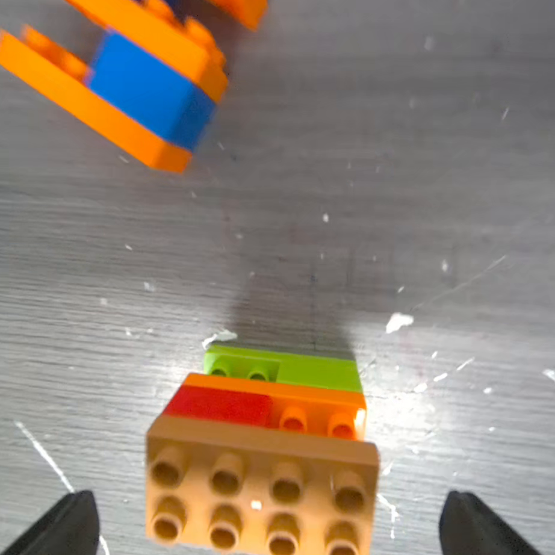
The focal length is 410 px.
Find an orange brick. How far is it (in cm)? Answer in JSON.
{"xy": [247, 490], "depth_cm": 10.7}
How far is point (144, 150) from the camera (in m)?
0.130
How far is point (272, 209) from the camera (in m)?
0.160
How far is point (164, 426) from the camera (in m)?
0.112
